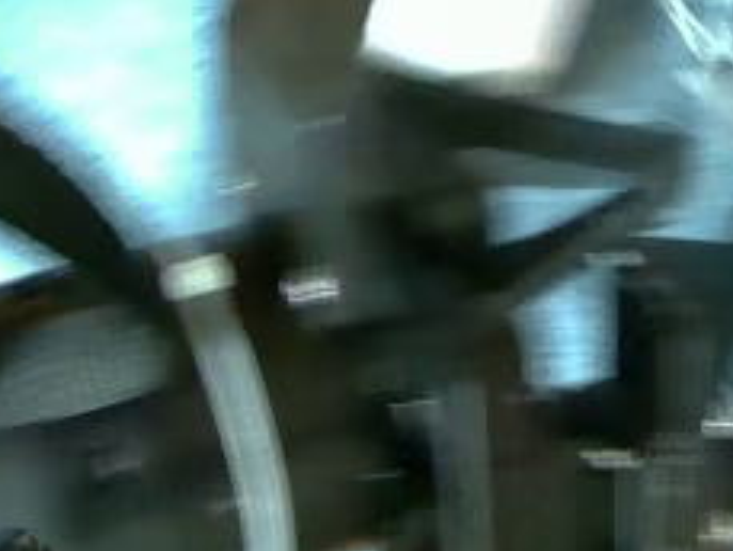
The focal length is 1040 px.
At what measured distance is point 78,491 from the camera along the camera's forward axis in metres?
0.145

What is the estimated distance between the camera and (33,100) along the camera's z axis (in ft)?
1.110

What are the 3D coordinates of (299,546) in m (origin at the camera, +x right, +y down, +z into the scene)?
(-0.009, 0.040, 0.160)

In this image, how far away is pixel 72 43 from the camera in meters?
0.324

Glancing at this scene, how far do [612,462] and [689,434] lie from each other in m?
0.012

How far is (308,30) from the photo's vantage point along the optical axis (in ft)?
0.479

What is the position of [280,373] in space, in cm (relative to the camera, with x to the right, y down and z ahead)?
(-1.1, 1.4, 15.3)

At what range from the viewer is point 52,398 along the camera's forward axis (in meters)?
0.145

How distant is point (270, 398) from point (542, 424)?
39mm

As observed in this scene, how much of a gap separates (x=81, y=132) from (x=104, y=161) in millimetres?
11

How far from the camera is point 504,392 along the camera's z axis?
141 mm

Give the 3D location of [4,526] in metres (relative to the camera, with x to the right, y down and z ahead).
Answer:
(-0.045, 0.031, 0.143)

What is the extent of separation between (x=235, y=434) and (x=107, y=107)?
0.650 feet

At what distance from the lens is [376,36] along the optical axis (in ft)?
0.477

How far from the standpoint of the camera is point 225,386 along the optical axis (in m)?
0.150

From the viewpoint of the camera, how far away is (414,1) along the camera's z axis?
0.478 feet

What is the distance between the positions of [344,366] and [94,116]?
0.198 metres
